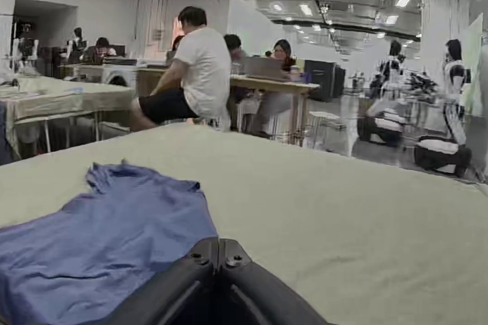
Edge to edge, how wide is the shirt at (203, 50)?
1.2 ft.
What is the longest measurement of the shirt at (203, 50)?
2.1 ft.
